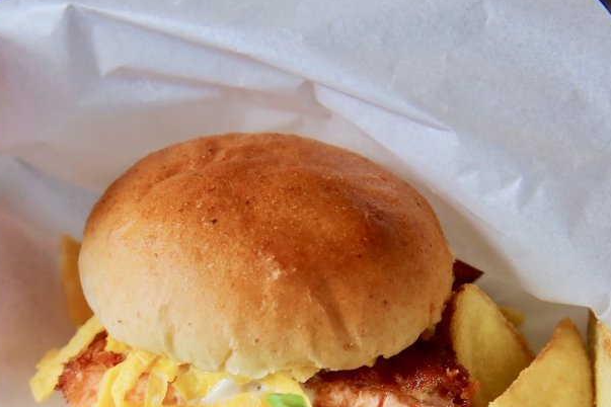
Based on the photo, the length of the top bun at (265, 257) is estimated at ten centimetres.
